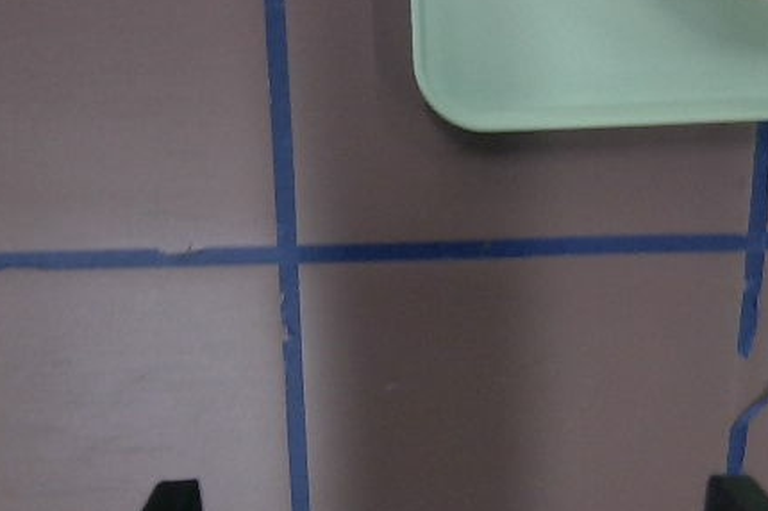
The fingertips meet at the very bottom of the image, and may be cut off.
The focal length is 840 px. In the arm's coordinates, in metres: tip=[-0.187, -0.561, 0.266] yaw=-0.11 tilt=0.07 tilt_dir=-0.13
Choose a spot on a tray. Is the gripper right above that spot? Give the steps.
Tray: at (558, 18)
Going straight down, the gripper lands at: (390, 267)
Gap right in the picture ≈ 0.081 m
Gap up in the picture ≈ 0.119 m
Picture right, in the arm's axes = (cos(yaw), sin(yaw)) = (cos(-0.11), sin(-0.11)) = (0.994, -0.110)
Picture up, in the arm's axes = (-sin(yaw), cos(yaw)) = (0.110, 0.994)
Move = gap right × picture right + gap up × picture up = 0.081 × (0.994, -0.110) + 0.119 × (0.110, 0.994) = (0.094, 0.109) m
New position = tip + move = (-0.187, -0.561) + (0.094, 0.109) = (-0.093, -0.452) m
Distance to move = √(0.094² + 0.109²) = 0.144 m
Lined up (within 0.02 m)? 0.144 ≥ 0.02, so no
